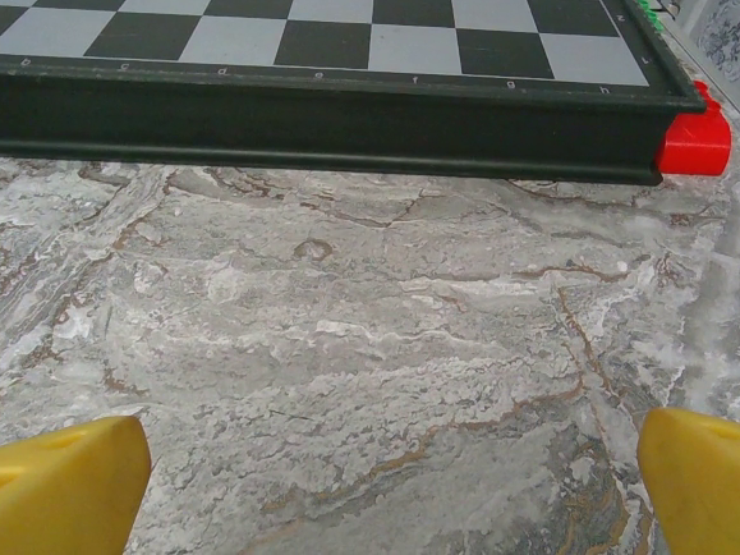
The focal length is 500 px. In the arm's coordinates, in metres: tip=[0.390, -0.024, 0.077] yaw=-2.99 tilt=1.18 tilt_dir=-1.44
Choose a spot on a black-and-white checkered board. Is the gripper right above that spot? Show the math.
Black-and-white checkered board: pixel (510, 10)
Going straight down, the gripper lands at: (385, 521)
Offset right in the picture ≈ 0.063 m
Offset up in the picture ≈ 0.219 m
Picture right, in the arm's axes = (cos(yaw), sin(yaw)) = (cos(-2.99), sin(-2.99)) = (-0.989, -0.151)
Picture up, in the arm's axes = (-sin(yaw), cos(yaw)) = (0.151, -0.989)
Move = offset right * picture right + offset up * picture up = 0.063 * (-0.989, -0.151) + 0.219 * (0.151, -0.989) = (-0.029, -0.226) m
Goal = tip + move = (0.390, -0.024) + (-0.029, -0.226) = (0.361, -0.250) m
Length of the move = sqrt((-0.029)^2 + (-0.226)^2) = 0.228 m
Lined up (within 0.02 m)? 0.228 >= 0.02, so no
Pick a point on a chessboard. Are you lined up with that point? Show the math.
Chessboard: pixel (505, 59)
Going straight down, the gripper lands at: (385, 521)
Offset right in the picture ≈ 0.053 m
Offset up in the picture ≈ 0.173 m
Picture right, in the arm's axes = (cos(yaw), sin(yaw)) = (cos(-2.99), sin(-2.99)) = (-0.989, -0.151)
Picture up, in the arm's axes = (-sin(yaw), cos(yaw)) = (0.151, -0.989)
Move = offset right * picture right + offset up * picture up = 0.053 * (-0.989, -0.151) + 0.173 * (0.151, -0.989) = (-0.026, -0.179) m
Goal = tip + move = (0.390, -0.024) + (-0.026, -0.179) = (0.364, -0.203) m
Length of the move = sqrt((-0.026)^2 + (-0.179)^2) = 0.181 m
Lined up (within 0.02 m)? 0.181 >= 0.02, so no
